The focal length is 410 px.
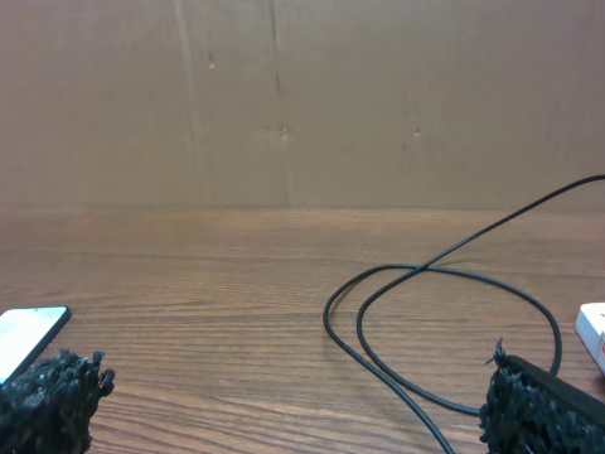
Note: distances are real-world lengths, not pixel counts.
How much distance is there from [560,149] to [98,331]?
594 mm

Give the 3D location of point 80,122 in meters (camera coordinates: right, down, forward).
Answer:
(-0.360, -0.168, 0.653)

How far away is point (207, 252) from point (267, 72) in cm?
26.1

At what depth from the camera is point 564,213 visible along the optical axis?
565mm

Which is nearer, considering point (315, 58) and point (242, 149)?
point (315, 58)

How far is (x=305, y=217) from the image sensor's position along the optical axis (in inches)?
24.00

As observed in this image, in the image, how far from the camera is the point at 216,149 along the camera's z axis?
62.8 centimetres

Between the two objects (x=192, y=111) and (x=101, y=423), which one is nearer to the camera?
(x=101, y=423)

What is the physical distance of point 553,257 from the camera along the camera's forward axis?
0.466m

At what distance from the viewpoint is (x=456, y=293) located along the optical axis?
0.422m

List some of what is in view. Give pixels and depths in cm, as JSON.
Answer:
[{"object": "cardboard wall", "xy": [300, 101], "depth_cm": 57.2}]

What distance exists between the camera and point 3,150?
706 millimetres

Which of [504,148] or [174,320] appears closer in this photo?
[174,320]

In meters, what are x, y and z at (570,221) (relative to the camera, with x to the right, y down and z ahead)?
(0.354, -0.007, 0.540)

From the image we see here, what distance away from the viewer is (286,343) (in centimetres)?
37.3

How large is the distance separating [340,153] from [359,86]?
0.314ft

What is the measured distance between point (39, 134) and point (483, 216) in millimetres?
717

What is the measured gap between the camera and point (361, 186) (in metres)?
0.609
